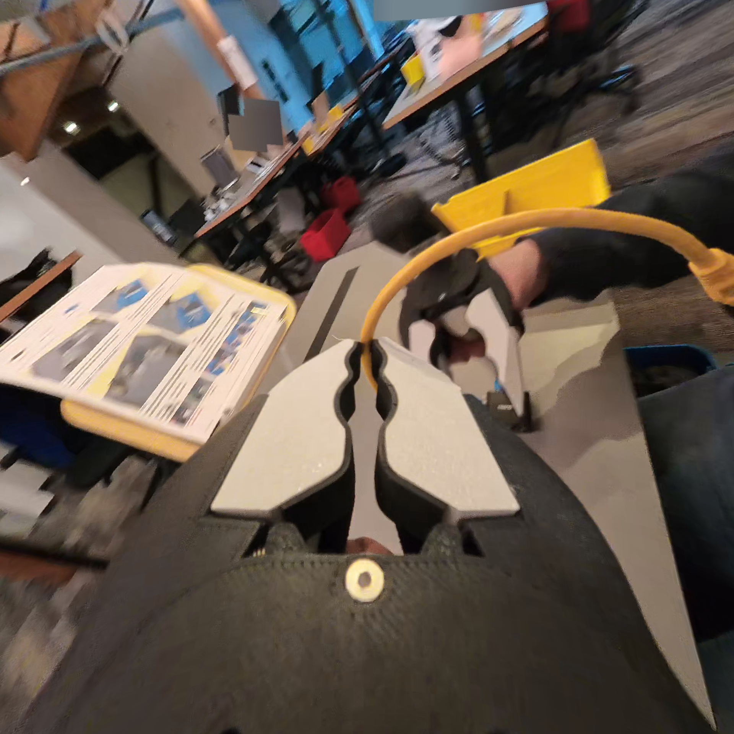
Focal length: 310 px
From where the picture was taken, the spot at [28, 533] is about 284.2 centimetres away.
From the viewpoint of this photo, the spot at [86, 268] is 377.4 centimetres away.
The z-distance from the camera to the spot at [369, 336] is 13.0 centimetres.
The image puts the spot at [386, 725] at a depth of 3.6 centimetres.
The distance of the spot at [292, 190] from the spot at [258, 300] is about 351.2 centimetres.
